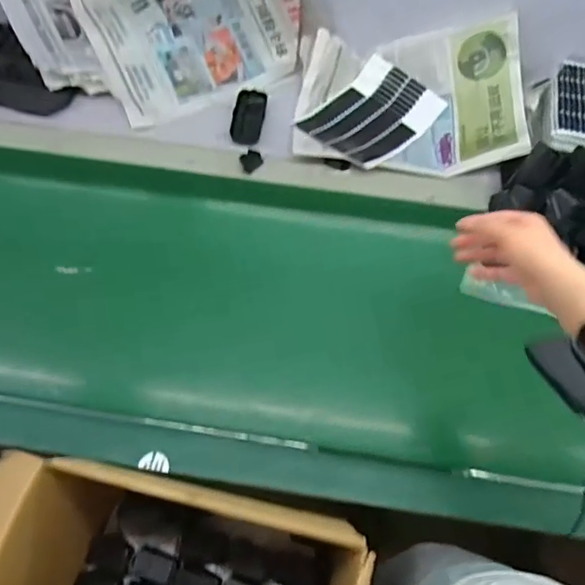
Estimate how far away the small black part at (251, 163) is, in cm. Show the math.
Endpoints: (241, 167), (260, 154)
True size ≈ 3.8 cm
Size in the image = √((260 − 241)² + (167 − 154)²) = 23 px
Focal length ≈ 490 px
Depth = focal length × true size ÷ size in the image = 490 × 3.8 ÷ 23 = 81.0 cm
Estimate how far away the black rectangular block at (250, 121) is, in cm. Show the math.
Endpoints: (253, 89), (243, 145)
True size ≈ 9.3 cm
Size in the image = √((253 − 243)² + (145 − 89)²) = 57 px
Depth = focal length × true size ÷ size in the image = 490 × 9.3 ÷ 57 = 79.9 cm
